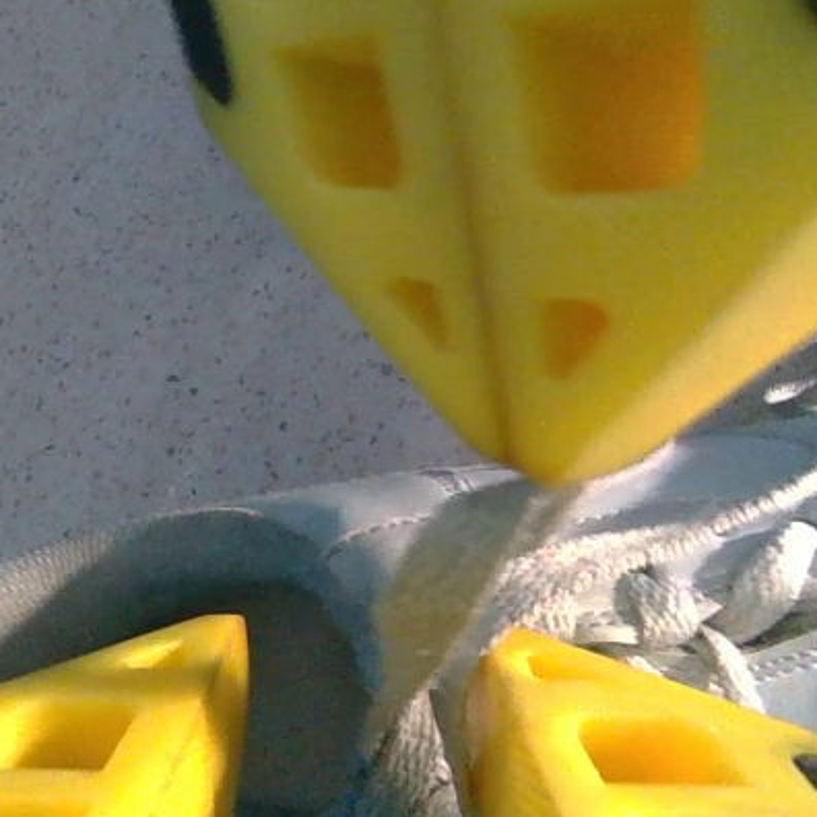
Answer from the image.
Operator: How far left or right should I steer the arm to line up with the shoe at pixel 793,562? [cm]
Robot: Right 5.7 centimetres.
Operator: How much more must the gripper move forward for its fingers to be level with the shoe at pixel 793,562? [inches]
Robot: About 0.6 inches.
